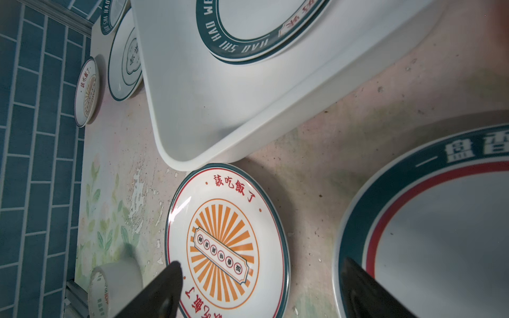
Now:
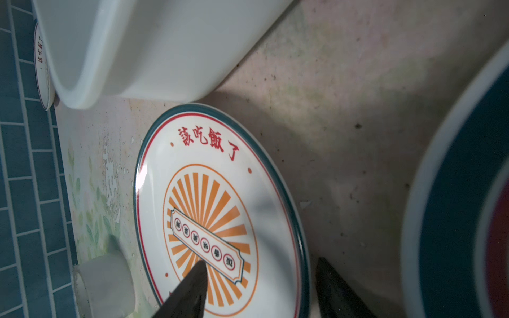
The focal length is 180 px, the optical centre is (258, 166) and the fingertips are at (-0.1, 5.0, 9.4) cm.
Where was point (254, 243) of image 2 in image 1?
[258, 256]
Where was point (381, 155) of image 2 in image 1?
[330, 213]
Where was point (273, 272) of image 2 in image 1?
[268, 275]
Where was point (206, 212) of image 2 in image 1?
[225, 233]
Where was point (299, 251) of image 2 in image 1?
[285, 262]
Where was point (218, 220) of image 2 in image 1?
[233, 239]
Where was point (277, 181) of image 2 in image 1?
[275, 217]
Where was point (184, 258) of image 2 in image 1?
[201, 265]
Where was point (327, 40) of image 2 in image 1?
[308, 148]
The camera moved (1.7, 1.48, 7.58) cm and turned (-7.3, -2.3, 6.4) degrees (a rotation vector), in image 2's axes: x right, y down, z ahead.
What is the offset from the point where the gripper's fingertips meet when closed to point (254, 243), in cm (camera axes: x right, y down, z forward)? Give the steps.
Match in image 1: (258, 256)
Lens distortion: small, but non-square pixels can throw off triangulation
Depth ≈ 11.2 cm
Right of the camera ≈ -0.3 cm
Down from the camera ≈ 4.5 cm
Offset = (right, down, depth) - fingertips = (-0.3, 4.5, 11.2) - (-0.1, 5.0, 9.4) = (-0.2, -0.5, 1.8) cm
Is that point where the fingertips would close? no
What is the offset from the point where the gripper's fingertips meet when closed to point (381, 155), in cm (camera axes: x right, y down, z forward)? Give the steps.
Match in image 1: (330, 213)
Lens distortion: small
With the camera's turn undone = (330, 213) rotated by (7.3, 2.3, -6.4) degrees = (340, 181)
Disparity in x = 340 - 381 = -41 px
Pixels from centre = 340 - 258 = 82 px
Depth = (focal length * move right - pixels from centre * move ahead) / disparity = (180 * 1.7 - 82 * 7.58) / (-41) = (306 - 621.56) / (-41) = -315.56 / (-41) = 7.7 cm
Right of the camera = (x - centre x) * depth / focal length = (381 - 258) * 7.7 / 180 = 5.3 cm
Down from the camera = (y - centre y) * depth / focal length = (155 - 166) * 7.7 / 180 = -0.5 cm
Offset = (right, down, depth) - fingertips = (5.3, -0.5, 7.7) - (-0.1, 5.0, 9.4) = (5.4, -5.5, -1.7) cm
Is that point where the fingertips would close? no
